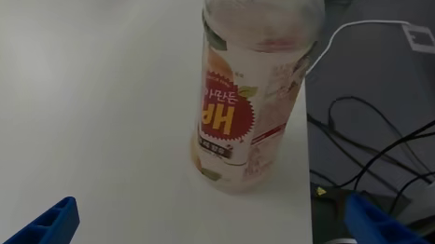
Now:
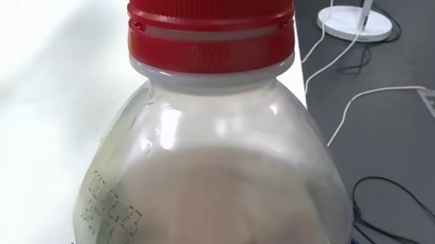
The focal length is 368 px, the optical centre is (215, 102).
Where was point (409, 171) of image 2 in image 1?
[381, 94]
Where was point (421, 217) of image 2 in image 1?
[386, 132]
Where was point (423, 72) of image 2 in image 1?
[409, 8]
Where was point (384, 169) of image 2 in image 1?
[359, 90]
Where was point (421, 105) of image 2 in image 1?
[402, 38]
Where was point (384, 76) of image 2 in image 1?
[372, 9]
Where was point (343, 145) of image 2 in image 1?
[325, 68]
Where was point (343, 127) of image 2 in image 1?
[328, 52]
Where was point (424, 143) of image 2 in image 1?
[399, 72]
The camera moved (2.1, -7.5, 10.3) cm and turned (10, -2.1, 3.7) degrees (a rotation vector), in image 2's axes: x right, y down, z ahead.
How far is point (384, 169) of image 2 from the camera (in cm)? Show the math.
Match in image 1: (359, 90)
Lens distortion: small
With the camera's turn undone = (359, 90) rotated by (-10, 2.1, -3.7) degrees = (377, 145)
Shift in y = 145 - 169 = -24 px
Pixels from centre = 145 - 102 = 43 px
Depth = (focal length * move down - pixels from centre * move ahead) / shift = (368 * (-7.5) - 43 * 10.3) / (-24) = (-2760 - 442.9) / (-24) = -3202.9 / (-24) = 133.5 cm
